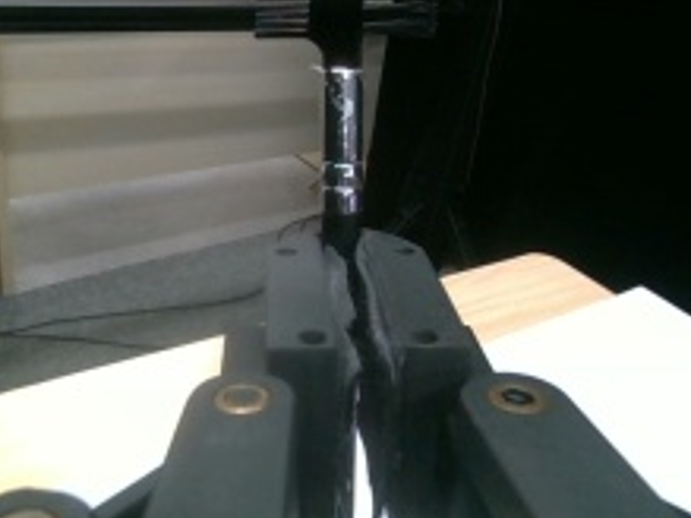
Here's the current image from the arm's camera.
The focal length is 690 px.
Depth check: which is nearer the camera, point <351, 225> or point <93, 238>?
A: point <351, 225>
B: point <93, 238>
A
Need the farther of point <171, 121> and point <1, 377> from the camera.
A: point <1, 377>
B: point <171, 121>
B
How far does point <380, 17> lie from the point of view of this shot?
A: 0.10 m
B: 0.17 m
A
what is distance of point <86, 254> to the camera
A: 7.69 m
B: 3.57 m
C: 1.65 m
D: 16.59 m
C
